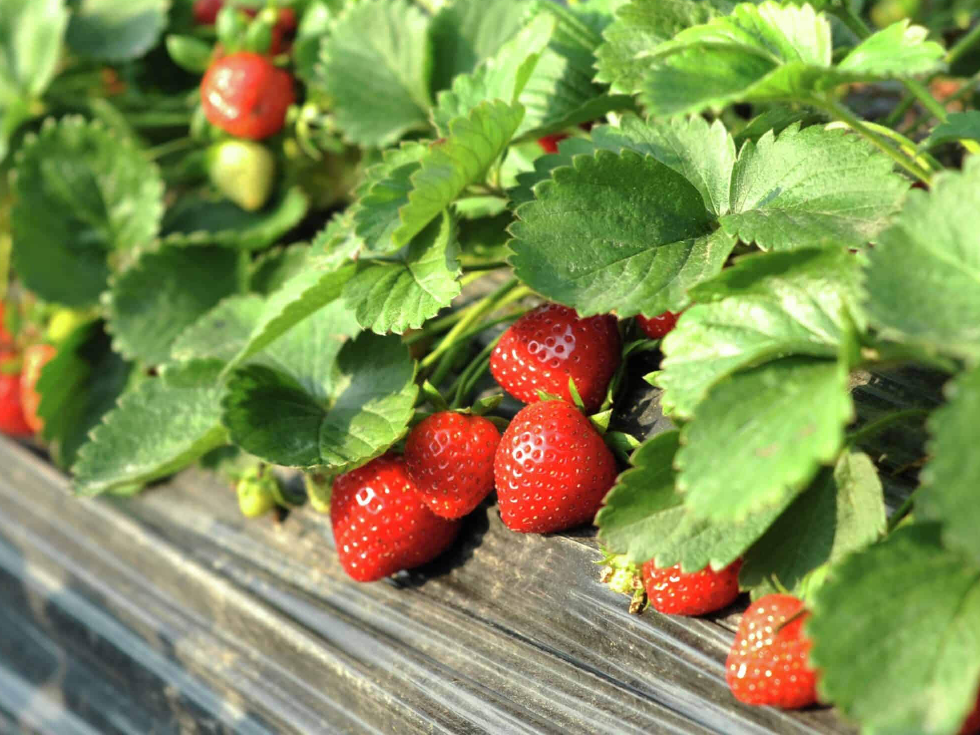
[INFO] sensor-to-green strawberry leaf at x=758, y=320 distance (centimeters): 43.3
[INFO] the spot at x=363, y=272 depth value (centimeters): 50.5
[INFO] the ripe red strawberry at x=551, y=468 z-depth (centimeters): 47.7
